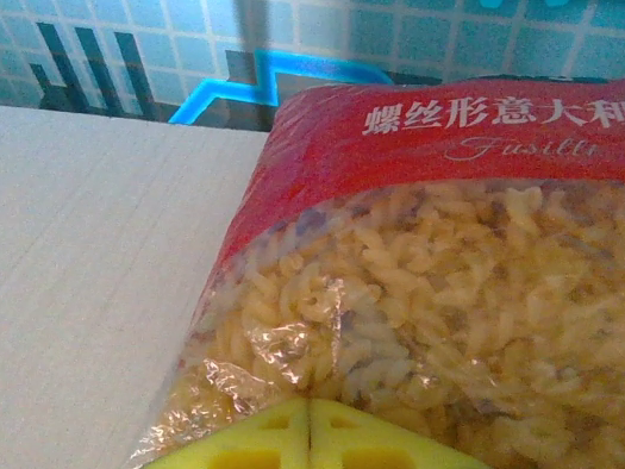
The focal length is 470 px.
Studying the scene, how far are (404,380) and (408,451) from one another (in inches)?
0.73

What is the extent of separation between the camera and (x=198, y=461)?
65mm

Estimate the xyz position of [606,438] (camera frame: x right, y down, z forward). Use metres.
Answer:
(0.049, 0.034, 0.076)

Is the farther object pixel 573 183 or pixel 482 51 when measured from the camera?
pixel 482 51

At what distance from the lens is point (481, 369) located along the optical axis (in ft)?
0.27

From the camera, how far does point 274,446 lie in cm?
6.9

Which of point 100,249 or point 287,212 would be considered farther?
point 100,249

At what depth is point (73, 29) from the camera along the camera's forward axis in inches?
16.56

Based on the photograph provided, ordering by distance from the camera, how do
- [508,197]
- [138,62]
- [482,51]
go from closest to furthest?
[508,197] → [482,51] → [138,62]

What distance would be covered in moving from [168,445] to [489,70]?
31.4 cm

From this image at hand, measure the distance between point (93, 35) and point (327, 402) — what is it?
440 mm

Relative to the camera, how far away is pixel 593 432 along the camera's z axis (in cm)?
7.7

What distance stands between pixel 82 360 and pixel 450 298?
10.8 centimetres

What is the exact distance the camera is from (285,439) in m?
0.07

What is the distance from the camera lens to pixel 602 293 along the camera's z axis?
0.270ft

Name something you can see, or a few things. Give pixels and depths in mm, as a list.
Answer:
- red bag (457,293): 88 mm
- shelf (52,281): 156 mm

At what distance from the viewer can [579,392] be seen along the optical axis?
0.08 m

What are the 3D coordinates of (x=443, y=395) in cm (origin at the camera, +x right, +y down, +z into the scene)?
(2.4, 2.9, 8.4)
